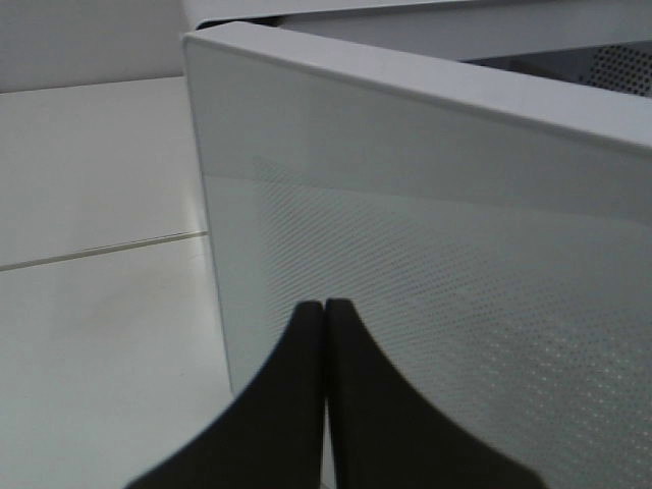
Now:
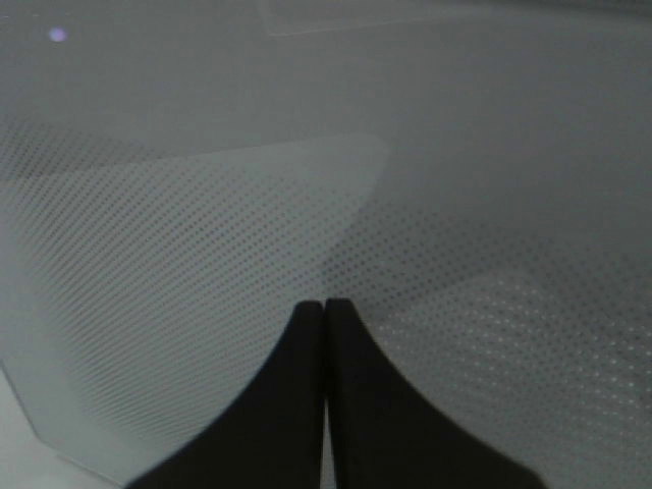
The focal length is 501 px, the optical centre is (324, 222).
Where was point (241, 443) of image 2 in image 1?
on the gripper
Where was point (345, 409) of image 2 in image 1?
on the gripper
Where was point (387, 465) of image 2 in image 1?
on the gripper
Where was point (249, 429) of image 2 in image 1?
on the gripper
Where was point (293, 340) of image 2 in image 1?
on the gripper
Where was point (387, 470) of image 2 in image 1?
on the gripper
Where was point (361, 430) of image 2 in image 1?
on the gripper
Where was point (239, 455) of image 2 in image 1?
on the gripper
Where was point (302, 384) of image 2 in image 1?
on the gripper
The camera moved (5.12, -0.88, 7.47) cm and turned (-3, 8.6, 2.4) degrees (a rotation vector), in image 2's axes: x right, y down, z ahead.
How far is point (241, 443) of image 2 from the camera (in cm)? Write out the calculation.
In image 1: it moves with the camera, so can't triangulate
Depth ≈ 6.7 cm
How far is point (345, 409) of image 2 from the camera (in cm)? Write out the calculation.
In image 1: it moves with the camera, so can't triangulate
Depth ≈ 7.6 cm
